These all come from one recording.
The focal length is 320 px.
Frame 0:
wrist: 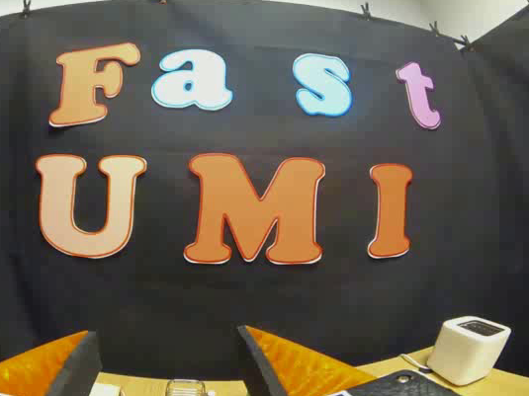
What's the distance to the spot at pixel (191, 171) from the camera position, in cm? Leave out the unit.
79.8

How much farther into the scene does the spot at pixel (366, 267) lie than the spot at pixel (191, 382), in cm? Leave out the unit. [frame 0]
26.1

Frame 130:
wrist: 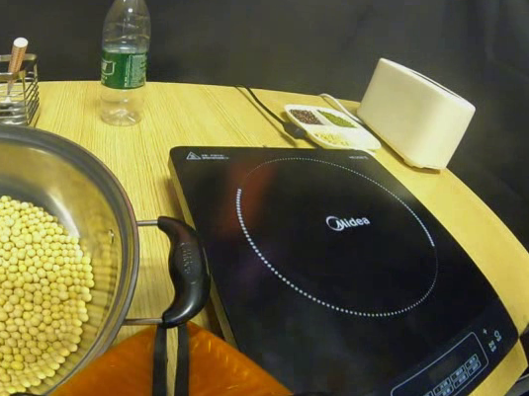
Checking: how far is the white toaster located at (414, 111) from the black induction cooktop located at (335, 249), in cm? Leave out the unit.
38.3

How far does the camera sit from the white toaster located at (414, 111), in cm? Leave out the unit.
48.3

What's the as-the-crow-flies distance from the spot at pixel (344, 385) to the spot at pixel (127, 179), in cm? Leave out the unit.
29.0

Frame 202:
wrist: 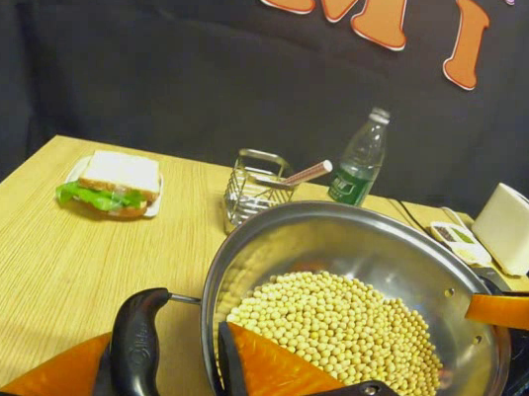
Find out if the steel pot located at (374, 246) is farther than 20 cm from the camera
yes

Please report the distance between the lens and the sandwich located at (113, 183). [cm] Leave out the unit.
35.3

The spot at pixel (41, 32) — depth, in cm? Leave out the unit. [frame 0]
71.6

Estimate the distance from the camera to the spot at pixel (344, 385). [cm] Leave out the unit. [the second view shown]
14.9

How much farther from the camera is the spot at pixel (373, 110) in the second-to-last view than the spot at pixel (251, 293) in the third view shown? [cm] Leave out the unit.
34.4

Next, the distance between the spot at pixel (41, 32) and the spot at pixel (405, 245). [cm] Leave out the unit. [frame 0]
139.4

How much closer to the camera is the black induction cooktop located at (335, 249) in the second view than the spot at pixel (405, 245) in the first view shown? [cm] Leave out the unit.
63.6

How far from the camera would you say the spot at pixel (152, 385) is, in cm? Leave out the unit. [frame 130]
8.4

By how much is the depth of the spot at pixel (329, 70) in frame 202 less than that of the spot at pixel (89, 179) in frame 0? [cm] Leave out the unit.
11.2

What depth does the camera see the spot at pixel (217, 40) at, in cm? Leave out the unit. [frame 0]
84.5

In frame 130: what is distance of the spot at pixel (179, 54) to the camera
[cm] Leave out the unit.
58.3

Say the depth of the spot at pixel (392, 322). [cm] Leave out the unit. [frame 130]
19.6

